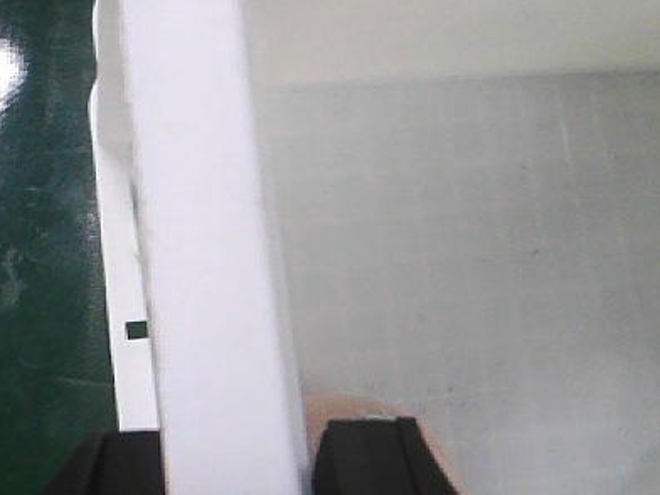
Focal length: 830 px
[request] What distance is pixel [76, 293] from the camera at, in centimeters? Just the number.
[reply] 32
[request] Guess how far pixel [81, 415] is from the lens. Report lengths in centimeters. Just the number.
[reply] 31
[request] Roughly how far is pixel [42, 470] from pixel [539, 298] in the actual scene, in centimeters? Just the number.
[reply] 20
